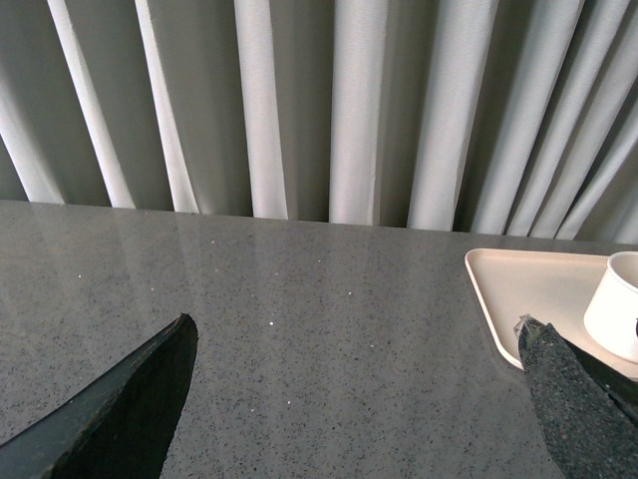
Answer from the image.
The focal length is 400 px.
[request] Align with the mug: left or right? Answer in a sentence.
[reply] The mug is positioned to the gripper's right.
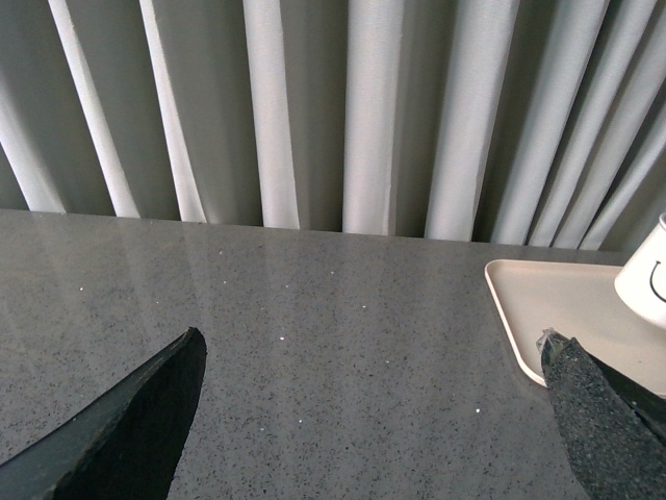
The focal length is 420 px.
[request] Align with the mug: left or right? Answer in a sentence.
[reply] The mug is positioned to the gripper's right.
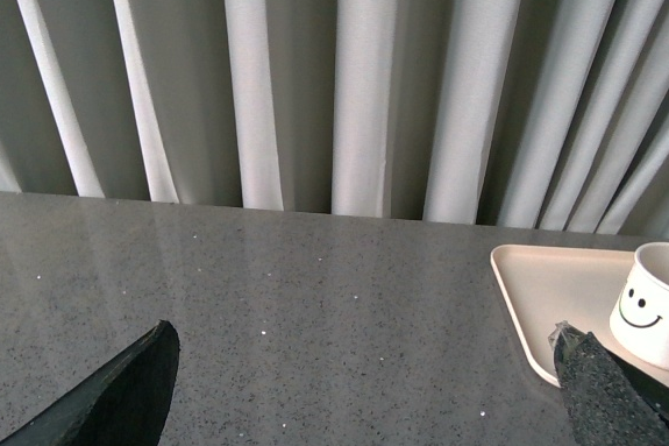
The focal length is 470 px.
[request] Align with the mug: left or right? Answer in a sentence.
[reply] The mug is positioned to the gripper's right.
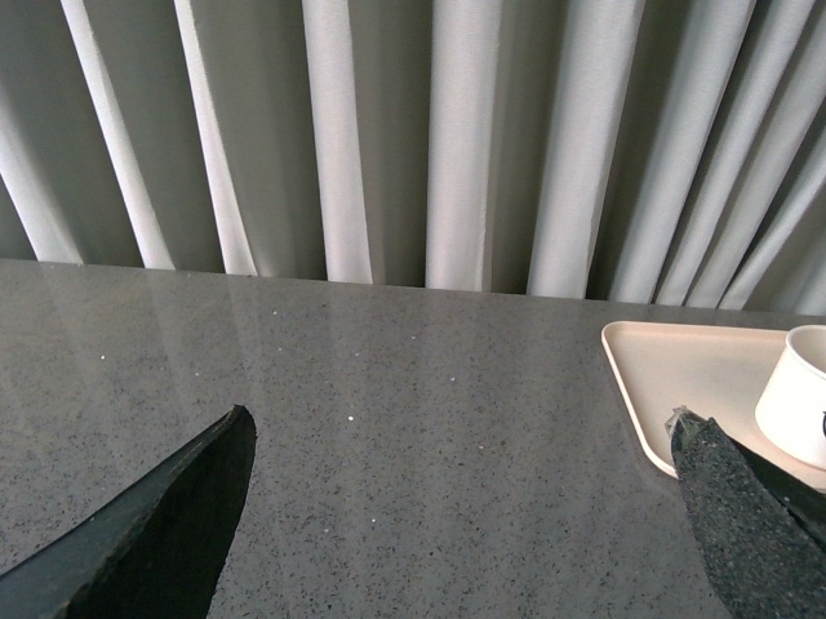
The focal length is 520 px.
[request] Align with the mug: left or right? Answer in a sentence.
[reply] The mug is positioned to the gripper's right.
